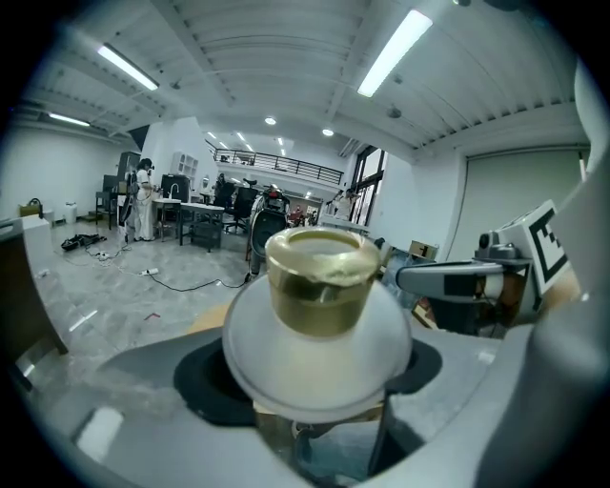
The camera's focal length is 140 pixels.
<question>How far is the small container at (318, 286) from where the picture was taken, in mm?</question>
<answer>Roughly 66 millimetres from the viewpoint.</answer>
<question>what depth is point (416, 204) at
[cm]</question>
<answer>About 219 centimetres.</answer>
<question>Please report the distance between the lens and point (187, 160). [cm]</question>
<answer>That's 315 centimetres.</answer>
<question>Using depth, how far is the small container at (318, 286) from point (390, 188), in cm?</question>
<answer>Approximately 382 centimetres.</answer>
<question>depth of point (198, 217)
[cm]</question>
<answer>I'd say 247 centimetres.</answer>
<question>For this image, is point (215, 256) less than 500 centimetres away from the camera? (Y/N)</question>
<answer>Y.</answer>
